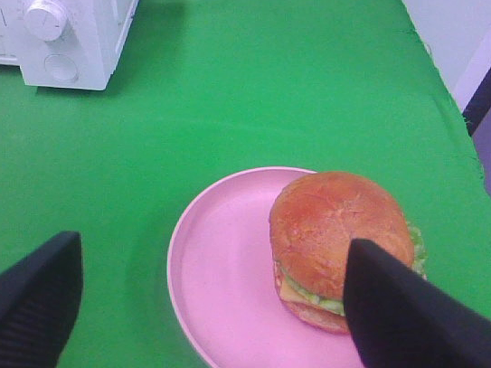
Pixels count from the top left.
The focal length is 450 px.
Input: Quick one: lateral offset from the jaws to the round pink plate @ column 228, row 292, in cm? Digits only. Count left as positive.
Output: -1
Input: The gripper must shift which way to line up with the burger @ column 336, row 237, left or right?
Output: right
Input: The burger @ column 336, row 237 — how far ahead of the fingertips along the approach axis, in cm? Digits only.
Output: 16
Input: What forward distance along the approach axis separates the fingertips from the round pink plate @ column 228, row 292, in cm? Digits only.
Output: 20
